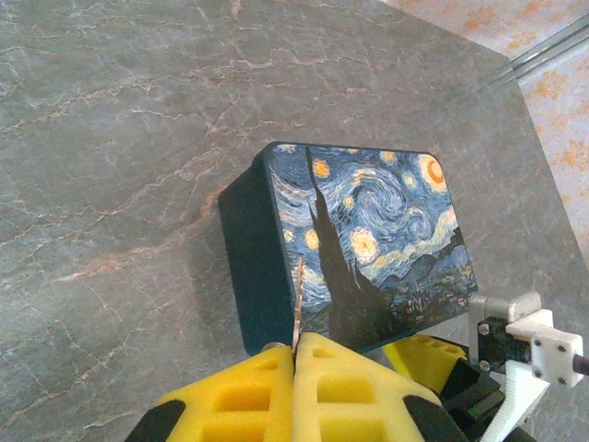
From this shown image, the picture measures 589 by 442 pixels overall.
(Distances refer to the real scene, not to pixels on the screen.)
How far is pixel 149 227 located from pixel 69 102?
0.093m

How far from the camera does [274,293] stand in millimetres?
204

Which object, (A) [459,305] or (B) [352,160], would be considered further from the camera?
(A) [459,305]

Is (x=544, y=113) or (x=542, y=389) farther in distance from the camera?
(x=544, y=113)

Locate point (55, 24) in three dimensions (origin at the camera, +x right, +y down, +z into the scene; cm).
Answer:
(-15.4, -13.0, 23.6)

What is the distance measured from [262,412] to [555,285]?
60.6cm

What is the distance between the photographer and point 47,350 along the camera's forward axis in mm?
186

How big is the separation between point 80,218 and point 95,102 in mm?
80

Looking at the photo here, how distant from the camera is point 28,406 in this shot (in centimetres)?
17.7

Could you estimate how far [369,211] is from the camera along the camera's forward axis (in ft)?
0.780

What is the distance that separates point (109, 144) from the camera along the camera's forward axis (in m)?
0.233

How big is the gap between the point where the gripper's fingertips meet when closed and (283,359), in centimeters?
1.4

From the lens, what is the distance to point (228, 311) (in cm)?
24.6

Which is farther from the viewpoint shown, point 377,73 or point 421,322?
point 377,73

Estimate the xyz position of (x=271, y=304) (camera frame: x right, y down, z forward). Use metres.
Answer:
(-0.010, 0.047, 0.208)

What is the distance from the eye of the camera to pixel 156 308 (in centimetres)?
22.1

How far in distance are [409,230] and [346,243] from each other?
63 millimetres

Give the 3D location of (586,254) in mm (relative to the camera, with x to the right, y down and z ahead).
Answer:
(524, 58, 634)

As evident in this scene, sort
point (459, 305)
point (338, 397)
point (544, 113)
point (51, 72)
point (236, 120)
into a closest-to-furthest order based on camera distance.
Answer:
point (338, 397) < point (51, 72) < point (459, 305) < point (236, 120) < point (544, 113)

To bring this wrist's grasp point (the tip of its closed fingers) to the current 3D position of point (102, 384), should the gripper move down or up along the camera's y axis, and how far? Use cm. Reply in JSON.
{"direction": "down", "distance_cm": 5.4}

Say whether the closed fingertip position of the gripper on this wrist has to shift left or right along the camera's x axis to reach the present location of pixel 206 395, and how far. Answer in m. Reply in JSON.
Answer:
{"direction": "left", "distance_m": 0.017}

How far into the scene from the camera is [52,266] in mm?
198

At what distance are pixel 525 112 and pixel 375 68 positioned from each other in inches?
15.60

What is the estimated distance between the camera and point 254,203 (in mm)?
215

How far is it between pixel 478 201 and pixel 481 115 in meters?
0.163

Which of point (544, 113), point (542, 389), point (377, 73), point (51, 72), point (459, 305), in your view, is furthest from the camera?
point (544, 113)

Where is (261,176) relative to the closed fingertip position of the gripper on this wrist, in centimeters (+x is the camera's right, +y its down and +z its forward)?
(-1.7, -6.1, 11.3)
